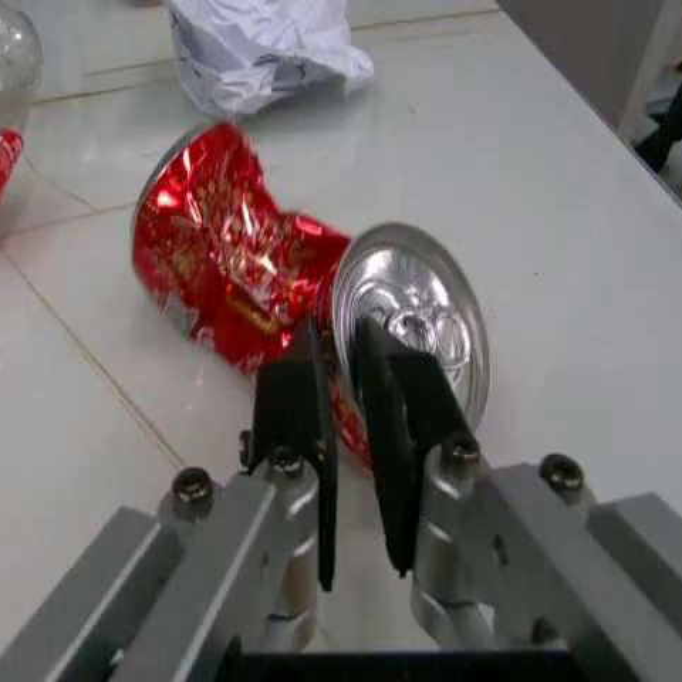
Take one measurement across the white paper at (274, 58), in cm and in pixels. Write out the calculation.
True size: about 11.6 cm
Endpoints: (178, 58), (368, 58)
Size in pixels = 368 - 178 = 190 px
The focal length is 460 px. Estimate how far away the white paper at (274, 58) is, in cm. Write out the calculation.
Depth = focal length * true size / size in pixels = 460 * 11.6 / 190 = 28.1 cm
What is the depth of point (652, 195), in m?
0.221
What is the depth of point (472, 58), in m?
0.324
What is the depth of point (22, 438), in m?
0.156
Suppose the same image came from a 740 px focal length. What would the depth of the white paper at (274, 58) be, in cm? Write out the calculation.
Depth = focal length * true size / size in pixels = 740 * 11.6 / 190 = 45.2 cm
